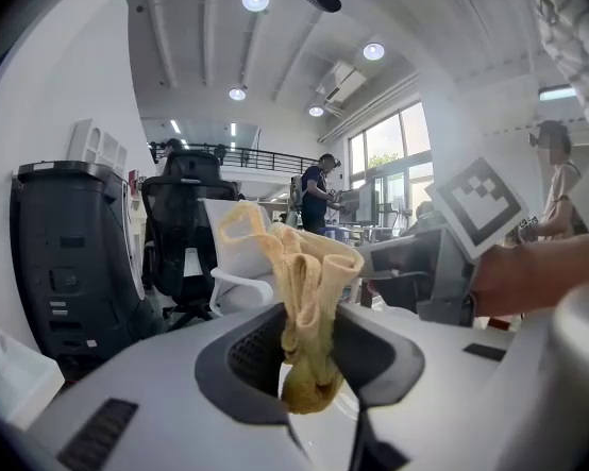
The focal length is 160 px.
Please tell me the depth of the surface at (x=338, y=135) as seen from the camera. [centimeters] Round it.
Measured from the camera, the surface at (x=338, y=135) is 532 centimeters away.
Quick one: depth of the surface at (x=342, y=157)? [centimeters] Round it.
The camera is separated from the surface at (x=342, y=157) by 542 centimeters.
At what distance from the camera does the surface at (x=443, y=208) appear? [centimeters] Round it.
The depth of the surface at (x=443, y=208) is 9 centimeters.
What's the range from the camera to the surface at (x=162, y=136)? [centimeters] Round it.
The camera is separated from the surface at (x=162, y=136) by 432 centimeters.
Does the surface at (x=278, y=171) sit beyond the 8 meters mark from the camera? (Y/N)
N
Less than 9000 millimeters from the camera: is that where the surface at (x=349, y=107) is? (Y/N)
Y
